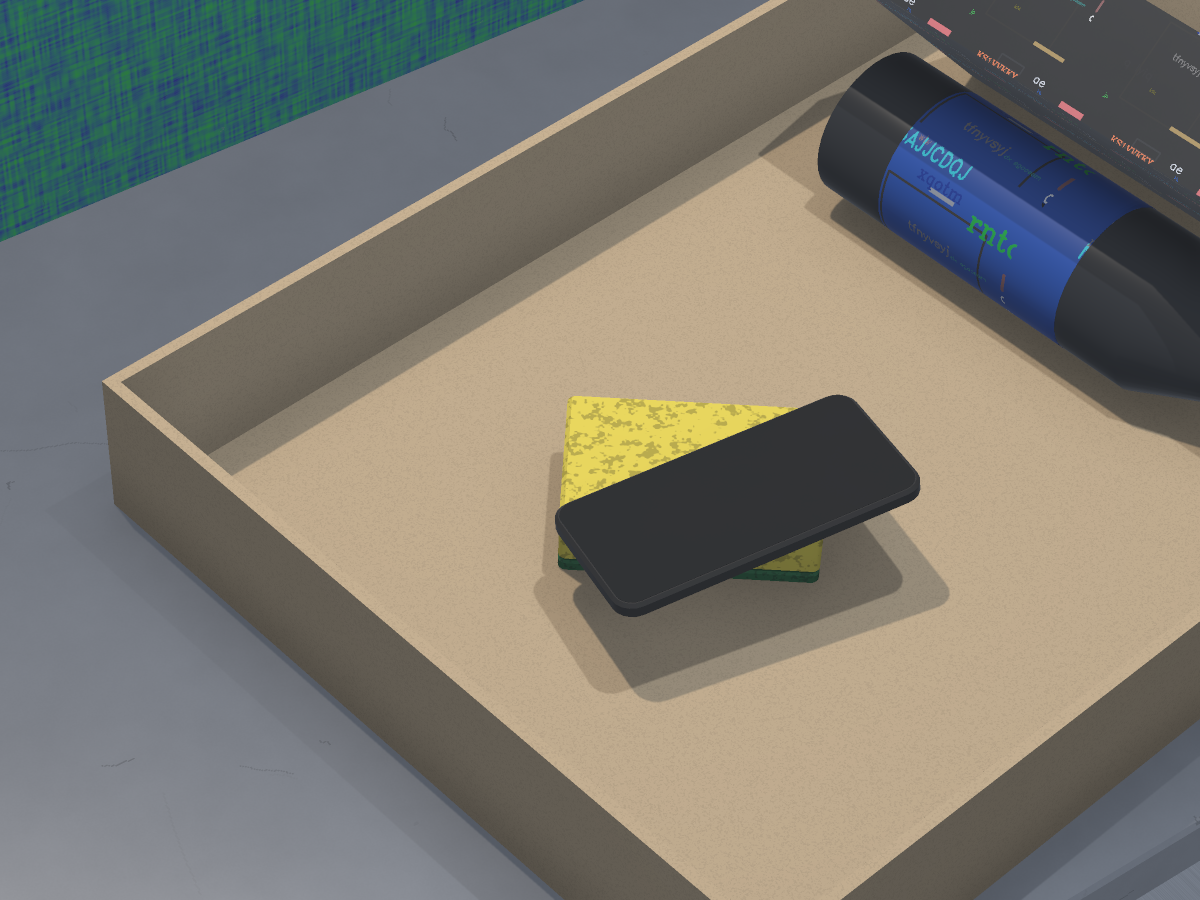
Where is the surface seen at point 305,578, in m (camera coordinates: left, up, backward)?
(0.120, -0.052, -1.357)

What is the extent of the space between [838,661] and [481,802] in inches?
6.88

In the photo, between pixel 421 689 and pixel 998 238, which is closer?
pixel 421 689

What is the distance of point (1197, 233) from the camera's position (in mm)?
1614

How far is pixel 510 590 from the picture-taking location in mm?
1433

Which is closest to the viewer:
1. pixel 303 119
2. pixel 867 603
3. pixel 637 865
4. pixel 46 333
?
pixel 637 865

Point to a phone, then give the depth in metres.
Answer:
(735, 505), 1.403 metres

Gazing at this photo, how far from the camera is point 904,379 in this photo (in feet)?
5.034

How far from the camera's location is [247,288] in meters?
1.568

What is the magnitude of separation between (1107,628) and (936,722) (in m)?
0.095

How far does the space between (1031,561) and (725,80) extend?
12.07 inches

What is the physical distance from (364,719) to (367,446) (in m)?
0.160

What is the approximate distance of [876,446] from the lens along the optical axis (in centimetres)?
142.3

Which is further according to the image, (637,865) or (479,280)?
(479,280)

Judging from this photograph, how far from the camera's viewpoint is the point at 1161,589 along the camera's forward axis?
1446 mm

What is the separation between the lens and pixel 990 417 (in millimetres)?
1519

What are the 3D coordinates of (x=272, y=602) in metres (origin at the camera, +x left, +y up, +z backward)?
(0.137, -0.064, -1.392)

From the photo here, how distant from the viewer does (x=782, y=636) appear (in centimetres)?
142.0
